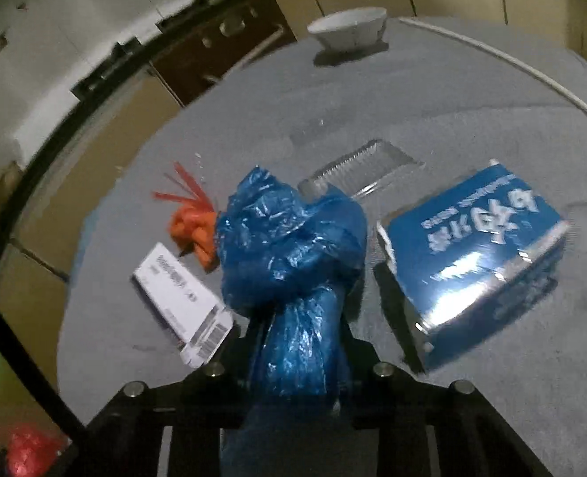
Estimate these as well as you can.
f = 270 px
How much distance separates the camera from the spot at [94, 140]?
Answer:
About 0.36 meters.
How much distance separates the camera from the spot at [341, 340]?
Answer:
About 0.10 meters.
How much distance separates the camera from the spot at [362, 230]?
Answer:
About 0.12 meters.
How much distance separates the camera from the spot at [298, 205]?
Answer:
About 0.12 meters.
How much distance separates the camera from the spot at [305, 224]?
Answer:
About 0.11 meters.
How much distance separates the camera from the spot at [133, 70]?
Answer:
About 0.39 meters.
